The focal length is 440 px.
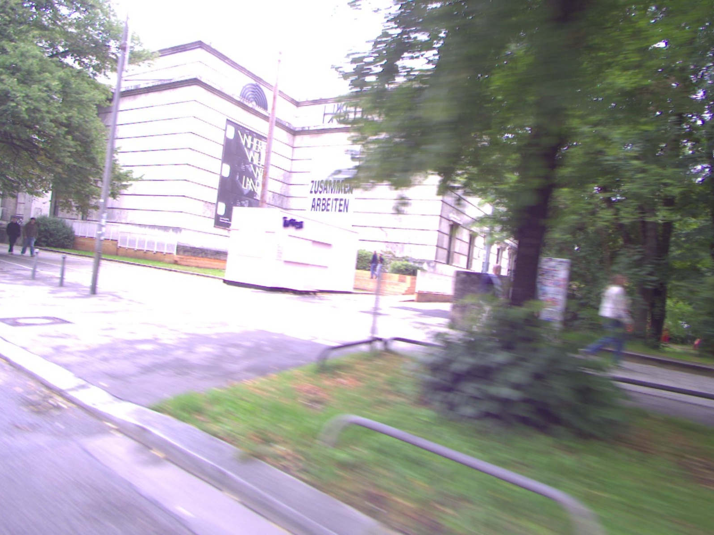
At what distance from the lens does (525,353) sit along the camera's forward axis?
418cm

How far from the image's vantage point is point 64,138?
17558 mm

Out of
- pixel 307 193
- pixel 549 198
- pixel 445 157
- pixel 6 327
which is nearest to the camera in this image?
pixel 445 157

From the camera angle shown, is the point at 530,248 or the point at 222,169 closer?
the point at 530,248

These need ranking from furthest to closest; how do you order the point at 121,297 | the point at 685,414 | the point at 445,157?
the point at 121,297 → the point at 685,414 → the point at 445,157

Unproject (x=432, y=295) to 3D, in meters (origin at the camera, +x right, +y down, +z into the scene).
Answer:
(4.10, 1.47, 23.80)

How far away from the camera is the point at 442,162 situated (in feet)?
9.34

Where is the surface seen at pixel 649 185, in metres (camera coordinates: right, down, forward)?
(3.13, -0.84, 4.61)

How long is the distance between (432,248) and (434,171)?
30.1m

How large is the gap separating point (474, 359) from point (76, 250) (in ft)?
107

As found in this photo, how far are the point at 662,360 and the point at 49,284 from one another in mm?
14994

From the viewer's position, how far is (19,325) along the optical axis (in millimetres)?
6886

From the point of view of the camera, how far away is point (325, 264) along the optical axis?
66.0 ft

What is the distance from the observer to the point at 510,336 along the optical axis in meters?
4.42

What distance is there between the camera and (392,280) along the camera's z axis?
25130 millimetres

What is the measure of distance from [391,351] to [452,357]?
2.52 metres

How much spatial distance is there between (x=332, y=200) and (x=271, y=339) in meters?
30.8

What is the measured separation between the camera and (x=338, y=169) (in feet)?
12.3

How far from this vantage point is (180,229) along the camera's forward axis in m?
31.4

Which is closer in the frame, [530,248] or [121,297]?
[530,248]

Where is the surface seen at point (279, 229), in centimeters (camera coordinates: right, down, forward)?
(-299, -141, 1729)

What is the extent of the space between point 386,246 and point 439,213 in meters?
4.95

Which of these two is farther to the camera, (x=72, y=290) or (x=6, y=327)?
(x=72, y=290)
